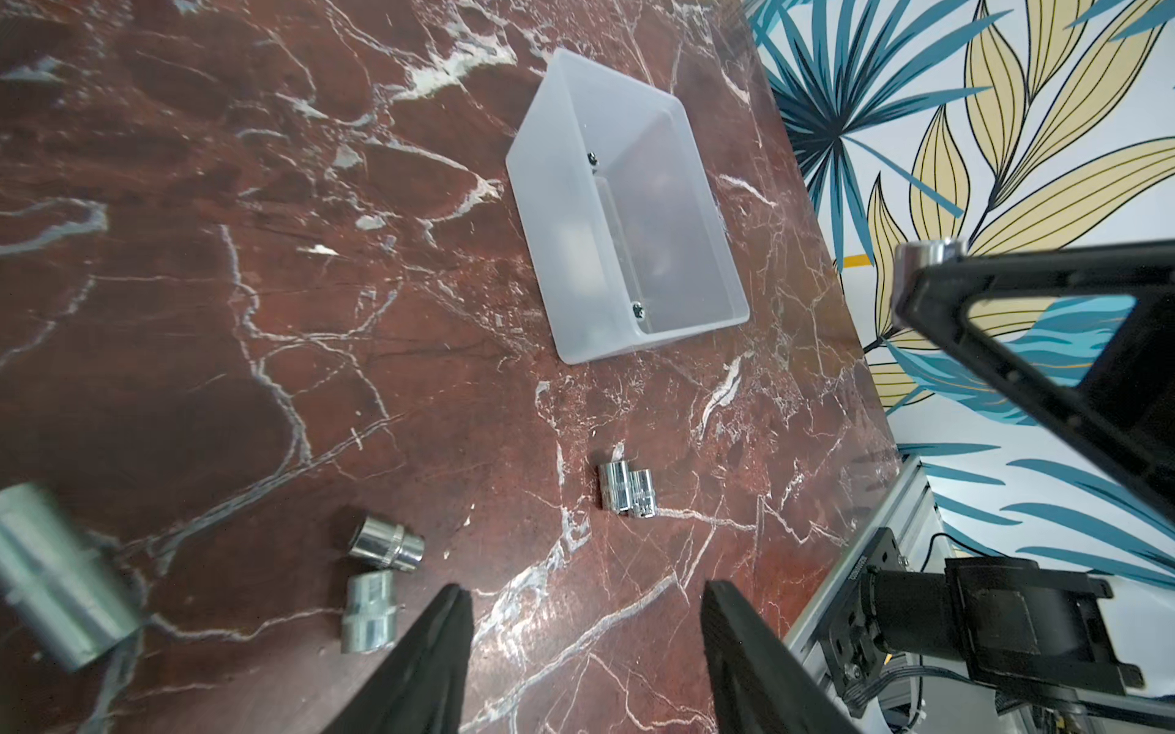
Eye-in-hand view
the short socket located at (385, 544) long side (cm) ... 2.6
